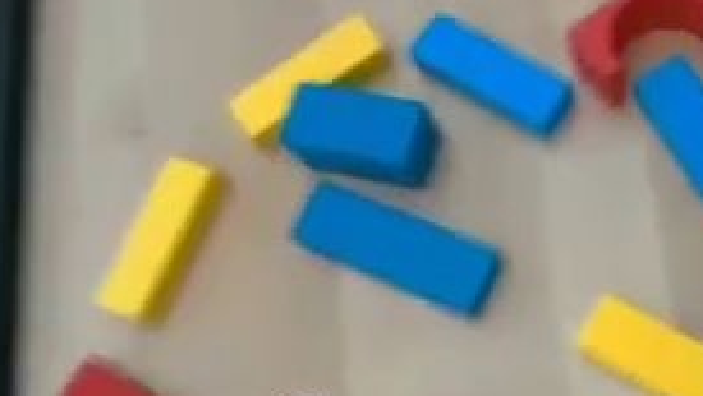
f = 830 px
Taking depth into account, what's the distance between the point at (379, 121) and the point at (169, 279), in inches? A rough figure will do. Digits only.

5

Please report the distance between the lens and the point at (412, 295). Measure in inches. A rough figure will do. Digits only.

14

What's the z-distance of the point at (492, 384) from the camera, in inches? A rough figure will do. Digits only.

13

